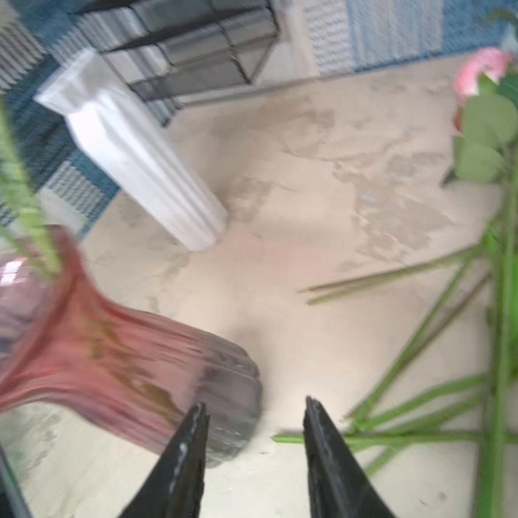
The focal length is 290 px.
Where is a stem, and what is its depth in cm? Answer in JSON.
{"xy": [417, 344], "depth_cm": 24.2}
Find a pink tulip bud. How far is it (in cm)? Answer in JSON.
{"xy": [489, 61], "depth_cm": 28.8}
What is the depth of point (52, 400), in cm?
13.9
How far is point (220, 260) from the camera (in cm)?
40.3
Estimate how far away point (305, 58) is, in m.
0.540
